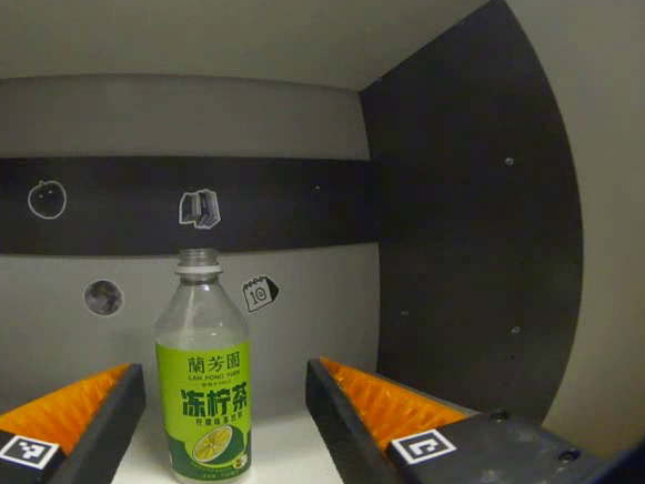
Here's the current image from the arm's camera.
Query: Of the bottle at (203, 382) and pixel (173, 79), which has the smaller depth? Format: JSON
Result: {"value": "bottle at (203, 382)"}
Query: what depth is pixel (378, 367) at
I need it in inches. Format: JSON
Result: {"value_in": 18.7}
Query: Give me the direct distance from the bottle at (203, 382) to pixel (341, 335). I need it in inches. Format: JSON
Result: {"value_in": 10.7}
